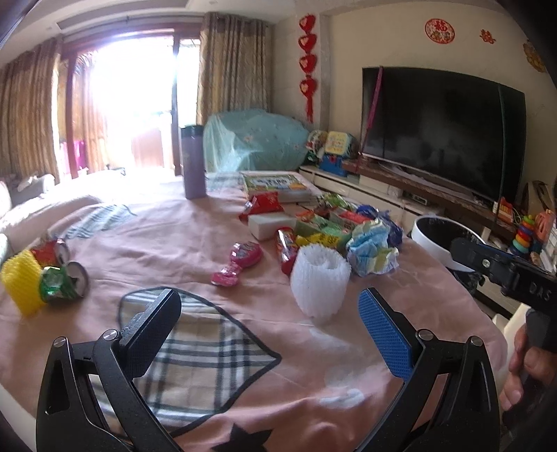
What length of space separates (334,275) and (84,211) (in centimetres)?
63.7

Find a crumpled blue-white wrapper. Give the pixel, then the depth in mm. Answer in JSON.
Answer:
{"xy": [371, 249], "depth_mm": 257}

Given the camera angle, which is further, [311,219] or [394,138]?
[394,138]

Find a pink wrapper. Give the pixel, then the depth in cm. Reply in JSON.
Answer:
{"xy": [240, 261], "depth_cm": 29.6}

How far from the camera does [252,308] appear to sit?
22.8cm

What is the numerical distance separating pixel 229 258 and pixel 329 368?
210mm

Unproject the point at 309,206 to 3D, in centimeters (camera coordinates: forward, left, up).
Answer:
(50.5, -9.9, 5.2)

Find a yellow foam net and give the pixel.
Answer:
(21,282)

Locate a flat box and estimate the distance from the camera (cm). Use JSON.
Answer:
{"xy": [275, 184], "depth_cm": 56.6}

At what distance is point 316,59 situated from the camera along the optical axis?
1.56 metres

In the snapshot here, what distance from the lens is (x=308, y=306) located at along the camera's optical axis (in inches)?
8.30

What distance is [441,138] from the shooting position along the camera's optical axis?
0.91 metres

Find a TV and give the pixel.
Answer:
(442, 136)

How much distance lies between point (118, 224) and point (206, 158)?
196.6 centimetres

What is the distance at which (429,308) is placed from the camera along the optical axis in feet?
0.69

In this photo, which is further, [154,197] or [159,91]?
[159,91]

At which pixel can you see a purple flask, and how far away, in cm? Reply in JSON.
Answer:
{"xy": [193, 162], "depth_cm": 51.2}

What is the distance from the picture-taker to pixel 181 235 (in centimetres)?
36.9

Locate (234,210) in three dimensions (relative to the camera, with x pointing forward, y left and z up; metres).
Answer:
(0.476, 0.075, 0.041)

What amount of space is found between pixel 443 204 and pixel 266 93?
2.44 metres

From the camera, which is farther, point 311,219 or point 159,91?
point 159,91

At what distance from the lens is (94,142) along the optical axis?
8.109 ft

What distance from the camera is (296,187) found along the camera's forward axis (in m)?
0.55
